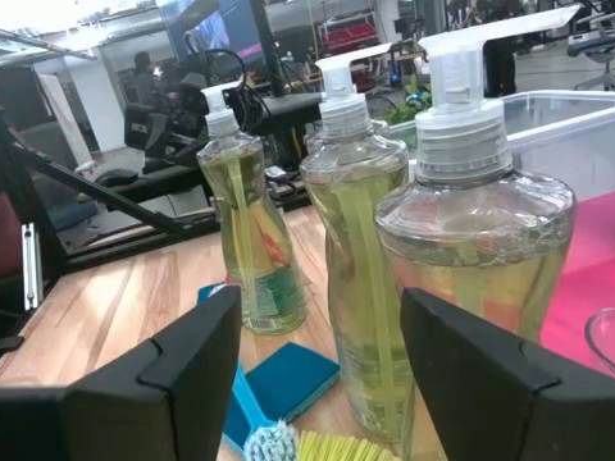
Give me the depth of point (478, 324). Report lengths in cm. Roughly 8.4 centimeters from the viewpoint.
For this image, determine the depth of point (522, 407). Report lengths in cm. 6.3 centimeters from the camera.
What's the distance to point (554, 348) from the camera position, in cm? Around 35.5 centimeters.
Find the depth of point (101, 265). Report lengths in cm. That's 73.4 centimeters.
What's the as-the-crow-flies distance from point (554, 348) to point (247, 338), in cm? I'd say 28.5 centimeters.
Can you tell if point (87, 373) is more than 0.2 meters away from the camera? Yes
